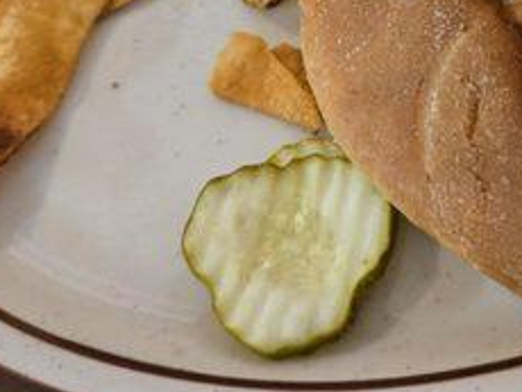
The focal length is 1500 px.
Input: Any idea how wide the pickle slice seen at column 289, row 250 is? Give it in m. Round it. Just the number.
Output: 0.04
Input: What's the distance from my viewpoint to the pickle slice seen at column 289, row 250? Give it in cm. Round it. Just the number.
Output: 32
